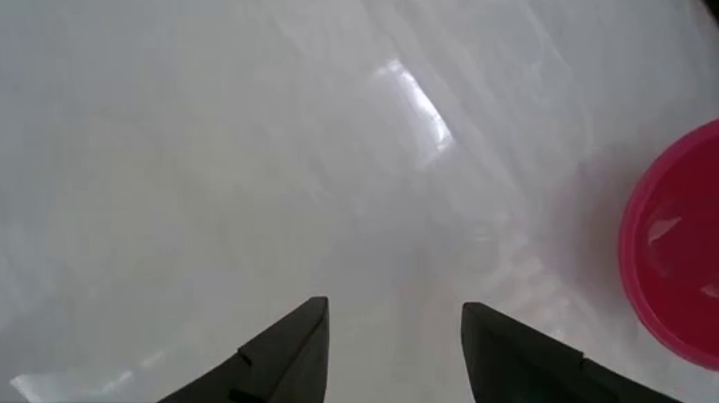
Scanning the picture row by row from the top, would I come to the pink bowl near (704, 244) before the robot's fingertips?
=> yes
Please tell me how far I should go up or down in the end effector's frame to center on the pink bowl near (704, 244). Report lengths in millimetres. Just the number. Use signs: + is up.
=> -23
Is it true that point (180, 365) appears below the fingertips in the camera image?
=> yes
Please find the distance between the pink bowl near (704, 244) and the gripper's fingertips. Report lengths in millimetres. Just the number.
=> 201
